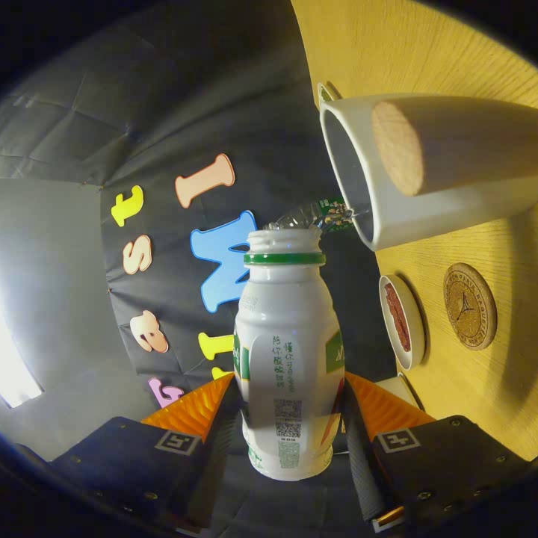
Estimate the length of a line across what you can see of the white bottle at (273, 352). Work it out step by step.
Physical size ≈ 4.8 cm
Endpoints: (234, 358), (342, 344)
Apparent size = √((342 − 234)² + (358 − 344)²) = 109 px
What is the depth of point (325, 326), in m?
0.100
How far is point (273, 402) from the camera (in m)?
0.099
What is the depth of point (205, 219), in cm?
83.2
